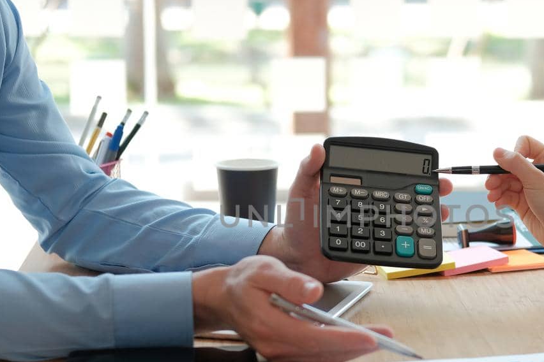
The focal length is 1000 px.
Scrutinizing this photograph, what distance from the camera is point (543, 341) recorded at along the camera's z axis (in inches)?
45.2

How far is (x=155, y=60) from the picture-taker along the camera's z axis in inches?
105

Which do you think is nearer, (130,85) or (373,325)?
(373,325)

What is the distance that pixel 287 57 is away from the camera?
262 cm

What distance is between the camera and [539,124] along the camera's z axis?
2.77 m

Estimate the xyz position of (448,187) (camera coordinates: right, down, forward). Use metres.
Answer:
(0.25, 0.01, 1.39)

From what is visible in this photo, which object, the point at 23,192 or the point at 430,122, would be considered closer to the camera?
the point at 23,192

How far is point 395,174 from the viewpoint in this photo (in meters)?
1.38

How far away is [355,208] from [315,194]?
0.27 feet

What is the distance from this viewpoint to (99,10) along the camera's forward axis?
2.58 m

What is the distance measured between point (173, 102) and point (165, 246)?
1.25 meters

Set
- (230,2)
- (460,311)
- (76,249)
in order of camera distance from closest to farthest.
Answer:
(460,311) < (76,249) < (230,2)

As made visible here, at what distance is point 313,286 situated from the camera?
1087mm

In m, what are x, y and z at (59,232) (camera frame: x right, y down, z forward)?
(-0.32, 0.08, 1.56)

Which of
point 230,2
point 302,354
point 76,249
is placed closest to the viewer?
point 302,354

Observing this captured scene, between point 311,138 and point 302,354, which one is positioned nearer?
point 302,354

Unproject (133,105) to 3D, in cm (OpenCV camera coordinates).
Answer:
(-36, -20, 269)

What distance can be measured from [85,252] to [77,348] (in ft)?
1.25

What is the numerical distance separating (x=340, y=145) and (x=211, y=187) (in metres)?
1.44

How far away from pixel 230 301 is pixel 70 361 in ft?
0.61

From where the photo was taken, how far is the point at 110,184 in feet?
5.20

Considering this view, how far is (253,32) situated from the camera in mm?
2613

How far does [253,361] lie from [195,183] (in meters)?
1.71
